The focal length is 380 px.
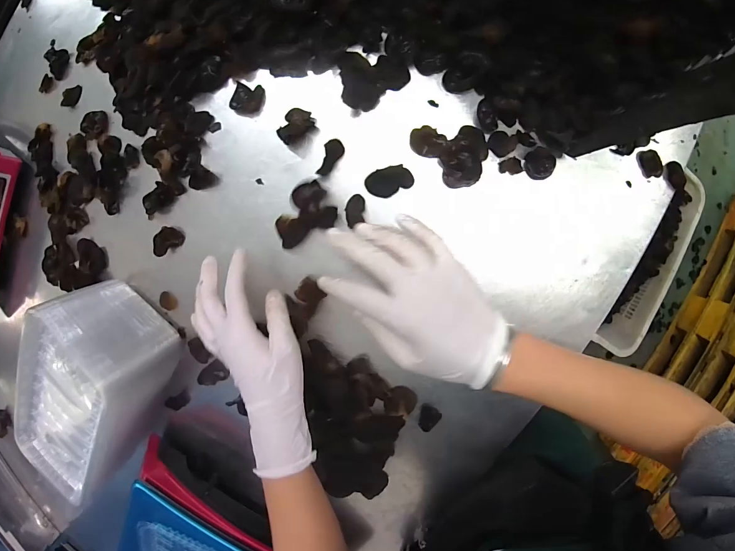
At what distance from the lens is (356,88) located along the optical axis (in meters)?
0.329

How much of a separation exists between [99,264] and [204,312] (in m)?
0.210

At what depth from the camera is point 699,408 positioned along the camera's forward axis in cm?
21.8

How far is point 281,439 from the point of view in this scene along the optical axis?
0.957 ft

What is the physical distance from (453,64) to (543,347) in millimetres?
263

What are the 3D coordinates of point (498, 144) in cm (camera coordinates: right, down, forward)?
(12.6, -13.0, 34.2)

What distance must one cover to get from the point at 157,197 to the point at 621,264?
0.507 metres

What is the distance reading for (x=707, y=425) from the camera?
0.200 m

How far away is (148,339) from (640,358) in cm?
155.3

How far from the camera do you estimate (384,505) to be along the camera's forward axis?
409 mm

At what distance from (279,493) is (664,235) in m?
1.103

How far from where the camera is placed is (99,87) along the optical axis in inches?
14.53

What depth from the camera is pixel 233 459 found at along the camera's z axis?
1.352 feet

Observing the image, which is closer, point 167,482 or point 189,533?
point 189,533

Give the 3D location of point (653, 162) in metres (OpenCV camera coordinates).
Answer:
(0.309, -0.134, 0.320)

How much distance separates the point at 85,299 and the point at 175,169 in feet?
0.534

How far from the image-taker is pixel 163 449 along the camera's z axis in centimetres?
40.8

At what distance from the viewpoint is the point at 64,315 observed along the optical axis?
0.276m

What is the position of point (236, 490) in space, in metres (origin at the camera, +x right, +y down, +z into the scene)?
(-0.162, 0.256, 0.391)
